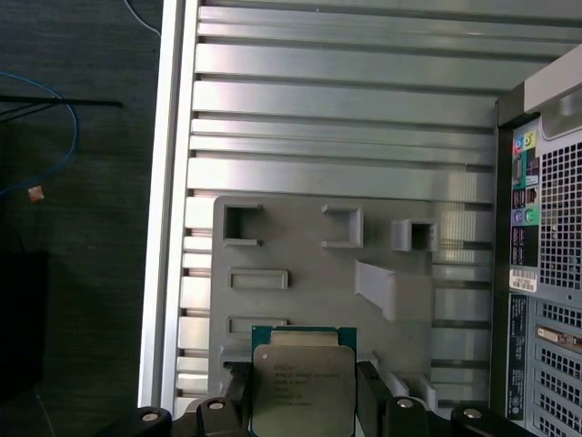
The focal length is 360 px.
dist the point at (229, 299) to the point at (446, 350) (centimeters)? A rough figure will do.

22 centimeters

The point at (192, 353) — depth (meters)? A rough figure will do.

0.36 meters

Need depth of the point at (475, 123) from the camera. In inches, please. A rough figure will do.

14 inches

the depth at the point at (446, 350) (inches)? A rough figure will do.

14 inches

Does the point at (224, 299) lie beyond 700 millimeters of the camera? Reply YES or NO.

NO

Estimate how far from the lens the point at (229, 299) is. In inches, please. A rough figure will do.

14 inches

